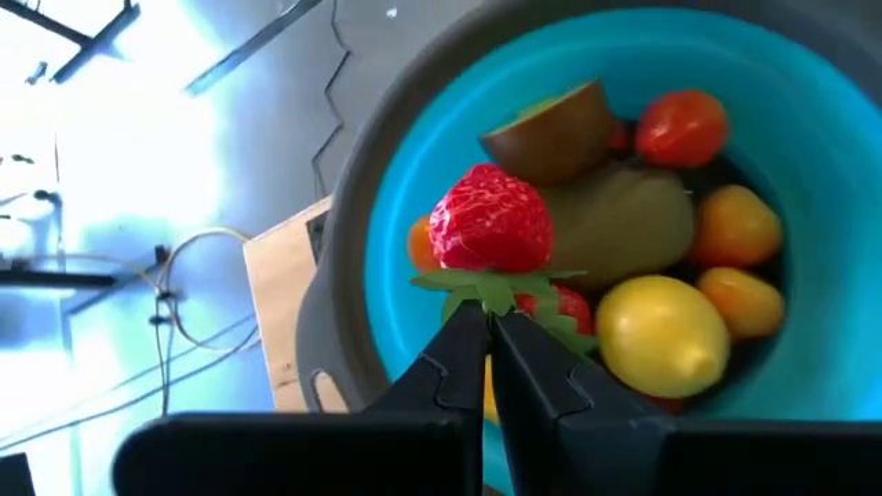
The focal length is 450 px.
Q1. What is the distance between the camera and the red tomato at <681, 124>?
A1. 16.0 centimeters

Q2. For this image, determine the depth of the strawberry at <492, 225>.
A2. 10.7 centimeters

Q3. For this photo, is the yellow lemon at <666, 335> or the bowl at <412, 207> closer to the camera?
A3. The yellow lemon

